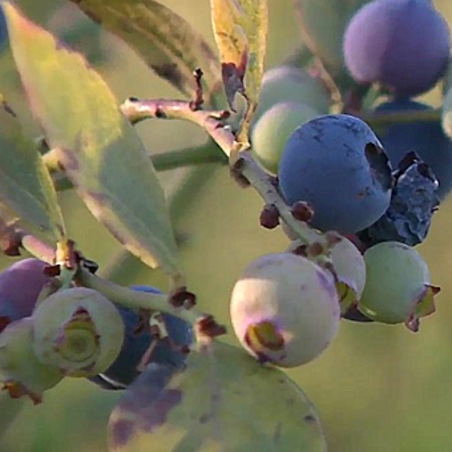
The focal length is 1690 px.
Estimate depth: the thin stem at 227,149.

About 200 mm from the camera.

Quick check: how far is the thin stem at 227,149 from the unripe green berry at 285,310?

24 mm or so.

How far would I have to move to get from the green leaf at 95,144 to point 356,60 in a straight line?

Around 70 mm.

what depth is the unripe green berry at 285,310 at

187 mm from the camera.

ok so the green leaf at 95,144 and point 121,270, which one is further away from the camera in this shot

The farther one is point 121,270.

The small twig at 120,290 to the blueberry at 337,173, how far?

My estimate is 29 mm.

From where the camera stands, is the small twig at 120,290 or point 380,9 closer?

The small twig at 120,290 is nearer.

